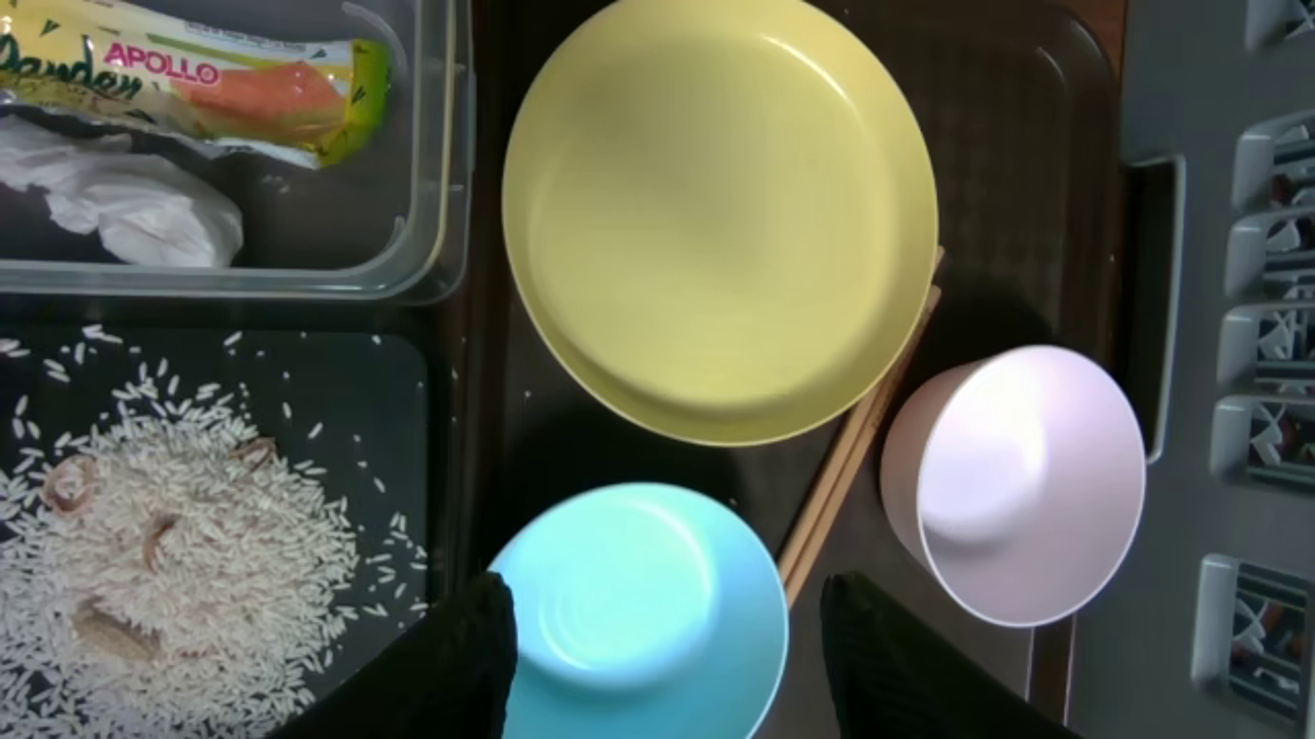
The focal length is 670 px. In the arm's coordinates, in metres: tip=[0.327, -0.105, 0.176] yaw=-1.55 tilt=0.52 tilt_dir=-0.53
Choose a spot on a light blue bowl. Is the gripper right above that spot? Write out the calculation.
Light blue bowl: at (637, 571)
Going straight down, the gripper lands at: (530, 446)
Gap right in the picture ≈ 0.045 m
Gap up in the picture ≈ -0.054 m
Picture right, in the arm's axes = (cos(yaw), sin(yaw)) = (cos(-1.55), sin(-1.55)) = (0.021, -1.000)
Picture up, in the arm's axes = (-sin(yaw), cos(yaw)) = (1.000, 0.021)
Move = gap right × picture right + gap up × picture up = 0.045 × (0.021, -1.000) + (-0.054) × (1.000, 0.021) = (-0.053, -0.046) m
Goal = tip + move = (0.327, -0.105) + (-0.053, -0.046) = (0.274, -0.151) m
Distance to move = √((-0.053)² + (-0.046)²) = 0.070 m
Lined up (within 0.02 m)? 0.070 ≥ 0.02, so no
